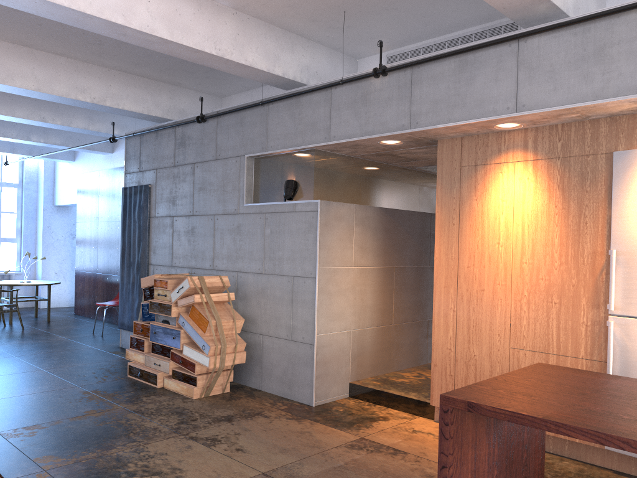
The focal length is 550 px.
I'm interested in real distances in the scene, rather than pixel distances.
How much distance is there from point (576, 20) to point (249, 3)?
3002 millimetres

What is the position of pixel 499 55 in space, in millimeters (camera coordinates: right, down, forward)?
(1244, -1541, 4347)

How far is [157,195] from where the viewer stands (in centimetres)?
796

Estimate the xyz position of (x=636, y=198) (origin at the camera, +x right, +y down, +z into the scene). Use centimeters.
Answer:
(217, -39, 406)

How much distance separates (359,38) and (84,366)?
541 cm

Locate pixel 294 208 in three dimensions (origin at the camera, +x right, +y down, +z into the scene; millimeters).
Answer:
(-513, -463, 5960)

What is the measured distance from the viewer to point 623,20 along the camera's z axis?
3.73m

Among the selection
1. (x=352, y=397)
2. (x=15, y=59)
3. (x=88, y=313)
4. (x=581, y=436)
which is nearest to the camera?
(x=581, y=436)

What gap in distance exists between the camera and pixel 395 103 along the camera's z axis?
505 centimetres

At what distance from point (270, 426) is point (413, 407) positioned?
145 cm

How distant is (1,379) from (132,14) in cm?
452

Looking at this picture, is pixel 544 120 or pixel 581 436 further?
pixel 544 120

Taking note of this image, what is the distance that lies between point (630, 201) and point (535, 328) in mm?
1260

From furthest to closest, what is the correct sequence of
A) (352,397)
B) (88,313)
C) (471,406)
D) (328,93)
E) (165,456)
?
(88,313)
(352,397)
(328,93)
(165,456)
(471,406)

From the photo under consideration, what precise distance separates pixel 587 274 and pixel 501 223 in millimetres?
843

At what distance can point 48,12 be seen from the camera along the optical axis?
439 centimetres

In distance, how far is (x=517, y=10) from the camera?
13.6 ft

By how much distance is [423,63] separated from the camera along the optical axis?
4.73 m

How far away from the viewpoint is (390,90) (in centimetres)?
508

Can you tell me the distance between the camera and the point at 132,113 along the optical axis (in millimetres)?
7753

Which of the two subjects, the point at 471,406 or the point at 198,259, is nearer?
the point at 471,406

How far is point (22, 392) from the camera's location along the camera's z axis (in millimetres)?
5953

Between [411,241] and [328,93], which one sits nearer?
[328,93]
